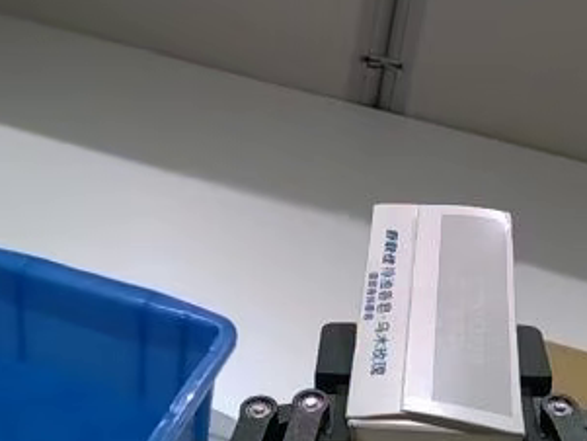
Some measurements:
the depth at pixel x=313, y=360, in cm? 51.9 cm.
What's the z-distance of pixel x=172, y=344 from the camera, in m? 0.429 m.
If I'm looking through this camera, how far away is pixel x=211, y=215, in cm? 64.0 cm.
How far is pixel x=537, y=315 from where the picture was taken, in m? 0.562 m.
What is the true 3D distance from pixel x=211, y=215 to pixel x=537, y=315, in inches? 10.6 in.
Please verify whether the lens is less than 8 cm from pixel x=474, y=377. No.
